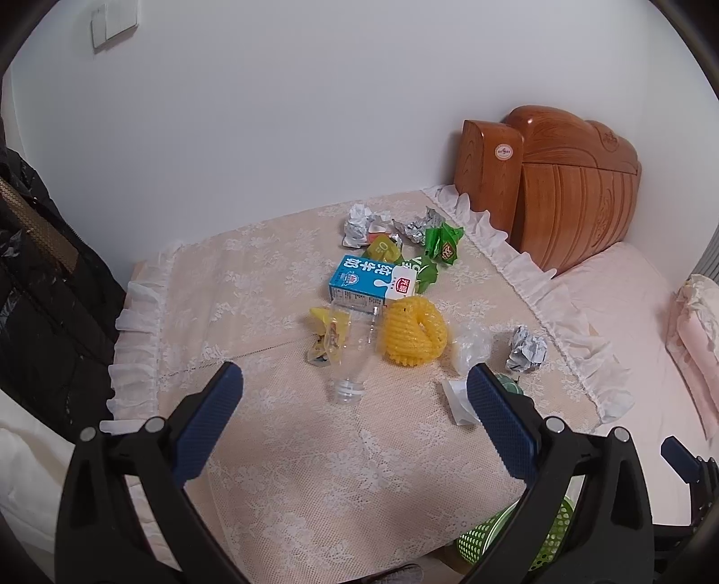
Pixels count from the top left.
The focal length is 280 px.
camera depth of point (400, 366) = 12.6 in
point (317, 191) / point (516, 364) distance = 18.3 in
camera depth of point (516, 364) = 11.1 in
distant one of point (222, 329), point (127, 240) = point (127, 240)
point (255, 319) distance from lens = 14.5 in
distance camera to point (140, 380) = 11.4 in
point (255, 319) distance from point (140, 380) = 7.9 in
